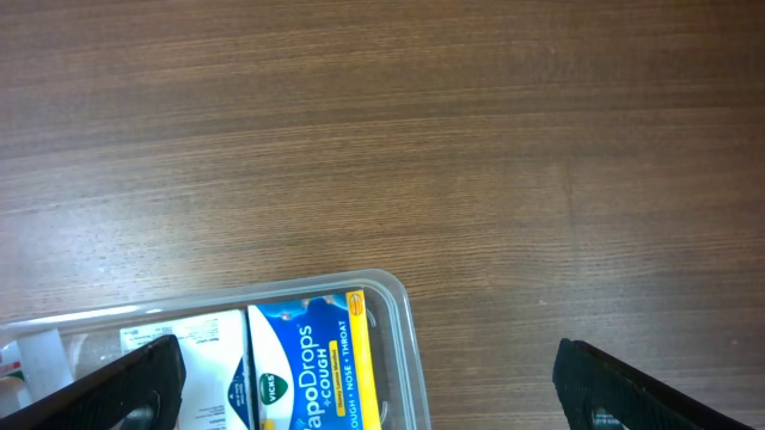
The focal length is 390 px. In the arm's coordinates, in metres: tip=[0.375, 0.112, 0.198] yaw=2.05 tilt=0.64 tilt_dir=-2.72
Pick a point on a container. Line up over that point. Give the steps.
Container: pixel (89, 327)
Going straight down, the gripper lands at: (368, 318)
Error right in the picture ≈ -0.214 m
Error up in the picture ≈ -0.012 m
Picture right, in the arm's axes = (cos(yaw), sin(yaw)) = (cos(2.05), sin(2.05)) = (-0.461, 0.887)
Picture up, in the arm's axes = (-sin(yaw), cos(yaw)) = (-0.887, -0.461)
Move = error right · picture right + error up · picture up = -0.214 · (-0.461, 0.887) + (-0.012) · (-0.887, -0.461) = (0.109, -0.184) m
Target = tip + move = (0.375, 0.112) + (0.109, -0.184) = (0.484, -0.072) m
Length of the move = √(0.109² + (-0.184)²) = 0.214 m
Lined up already (within 0.02 m)? 0.214 ≥ 0.02, so no
